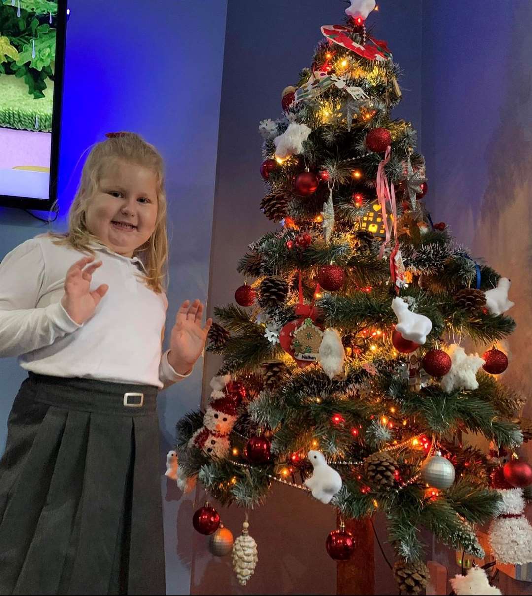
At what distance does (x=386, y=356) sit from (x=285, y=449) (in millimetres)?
298

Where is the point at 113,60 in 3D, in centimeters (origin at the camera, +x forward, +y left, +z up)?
(170, 45, 70)

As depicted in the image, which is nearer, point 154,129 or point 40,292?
point 40,292

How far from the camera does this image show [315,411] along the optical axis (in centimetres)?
108

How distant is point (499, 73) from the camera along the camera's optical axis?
5.18 feet

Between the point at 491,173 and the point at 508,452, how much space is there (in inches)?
30.0

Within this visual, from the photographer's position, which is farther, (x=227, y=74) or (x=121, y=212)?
(x=227, y=74)

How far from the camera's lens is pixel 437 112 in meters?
1.97

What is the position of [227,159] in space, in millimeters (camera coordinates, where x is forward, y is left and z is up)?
(1903, 127, 459)

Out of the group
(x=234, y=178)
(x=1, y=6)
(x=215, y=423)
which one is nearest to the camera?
(x=215, y=423)

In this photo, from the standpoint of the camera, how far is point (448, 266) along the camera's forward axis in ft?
3.98

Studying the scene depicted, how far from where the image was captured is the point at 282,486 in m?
1.74

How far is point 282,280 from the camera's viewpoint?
1.26m

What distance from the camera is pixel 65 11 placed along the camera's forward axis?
1.59 m

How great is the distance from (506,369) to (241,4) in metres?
1.51

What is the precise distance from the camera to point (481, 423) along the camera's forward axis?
1.07 meters

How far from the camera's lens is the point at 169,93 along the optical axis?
1736 millimetres

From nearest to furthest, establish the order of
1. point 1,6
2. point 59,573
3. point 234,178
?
point 59,573 → point 1,6 → point 234,178

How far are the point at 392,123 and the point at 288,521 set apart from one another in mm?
1175

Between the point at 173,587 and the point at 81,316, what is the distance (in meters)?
0.81

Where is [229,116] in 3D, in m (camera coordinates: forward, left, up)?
(1.94, 0.12, 0.61)

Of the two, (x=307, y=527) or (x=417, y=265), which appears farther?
(x=307, y=527)

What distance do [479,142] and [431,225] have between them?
442mm
